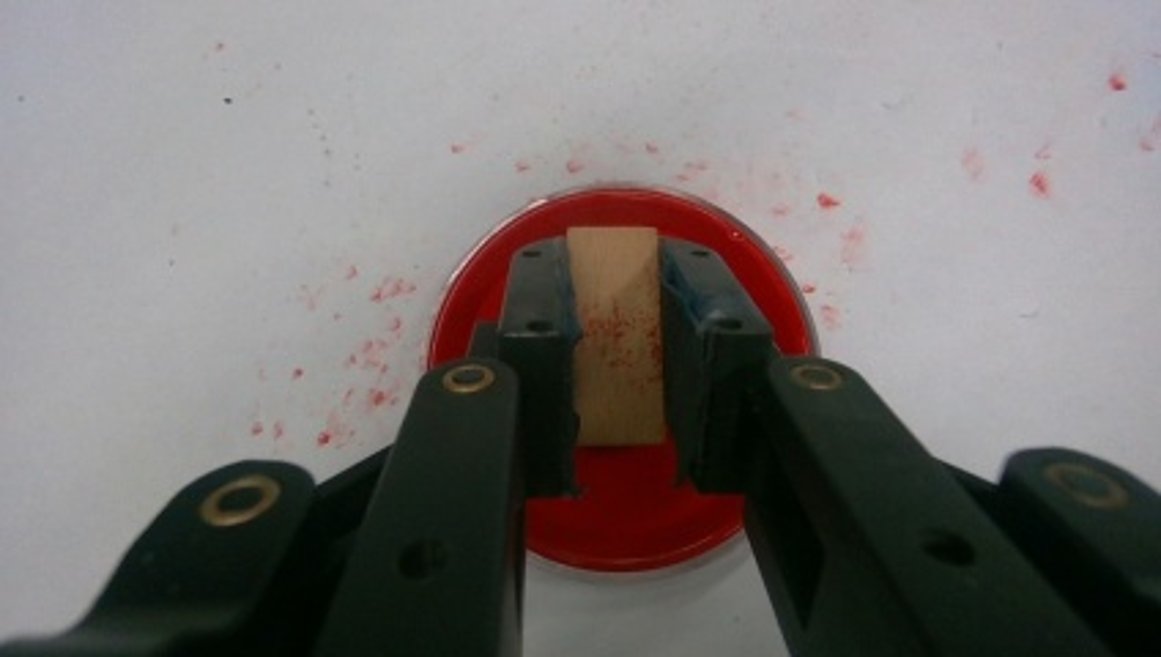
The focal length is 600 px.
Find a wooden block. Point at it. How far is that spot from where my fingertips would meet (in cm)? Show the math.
Where the fingertips would meet: pixel (607, 303), depth ≈ 10.8 cm
Wooden block: pixel (617, 403), depth ≈ 10.1 cm
Ahead = object depth - fingertip depth = 10.1 - 10.8 = -0.7 cm
Right of the fingertips ≈ 0.1 cm
Down from the fingertips ≈ 1.7 cm
Distance = √(ahead² + right² + down²) = √((-0.7)² + 0.1² + 1.7²) = 1.8 cm
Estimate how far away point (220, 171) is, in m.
0.15
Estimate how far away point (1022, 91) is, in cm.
13.3
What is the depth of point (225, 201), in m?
0.14
